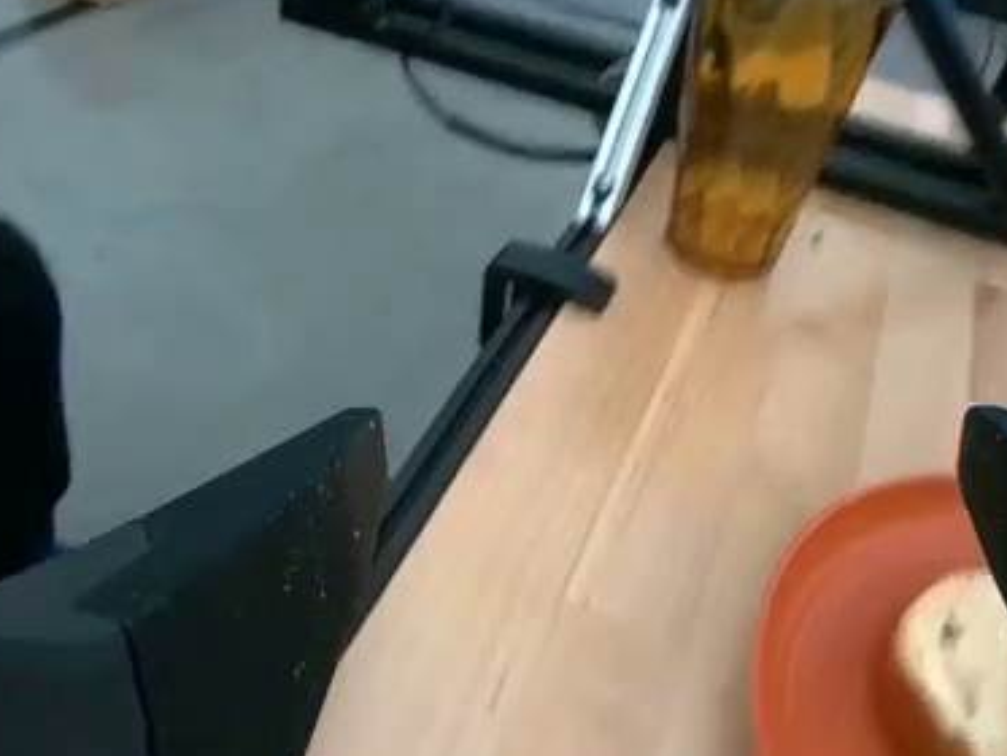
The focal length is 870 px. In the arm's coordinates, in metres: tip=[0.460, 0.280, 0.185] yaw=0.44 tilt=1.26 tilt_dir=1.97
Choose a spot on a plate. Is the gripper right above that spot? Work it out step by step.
Plate: pixel (827, 622)
Where the gripper would land: below the image
Gap right in the image ≈ 0.089 m
Gap up in the image ≈ 0.084 m
Image right, in the arm's axes = (cos(yaw), sin(yaw)) = (cos(0.44), sin(0.44)) = (0.905, 0.426)
Image up, in the arm's axes = (-sin(yaw), cos(yaw)) = (-0.426, 0.905)
Move = gap right × image right + gap up × image up = 0.089 × (0.905, 0.426) + 0.084 × (-0.426, 0.905) = (0.045, 0.114) m
Goal = tip + move = (0.460, 0.280) + (0.045, 0.114) = (0.505, 0.394) m
Distance to move = √(0.045² + 0.114²) = 0.123 m
Lined up (within 0.02 m)? 0.123 ≥ 0.02, so no
